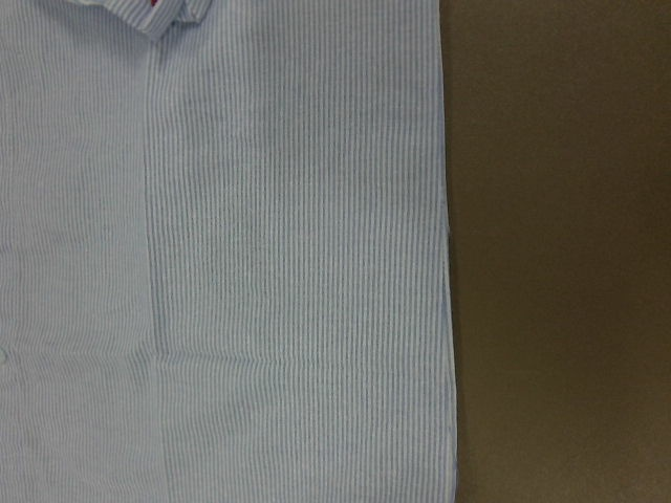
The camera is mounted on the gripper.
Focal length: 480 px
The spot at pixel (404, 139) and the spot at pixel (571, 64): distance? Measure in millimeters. 75 millimeters.
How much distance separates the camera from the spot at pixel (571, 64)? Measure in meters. 0.202 meters.
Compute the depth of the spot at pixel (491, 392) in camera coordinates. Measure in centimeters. 22.1 centimeters.
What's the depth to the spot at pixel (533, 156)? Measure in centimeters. 20.8 centimeters.
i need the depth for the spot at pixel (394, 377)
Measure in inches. 9.1 inches.
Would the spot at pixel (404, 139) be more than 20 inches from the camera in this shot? No.
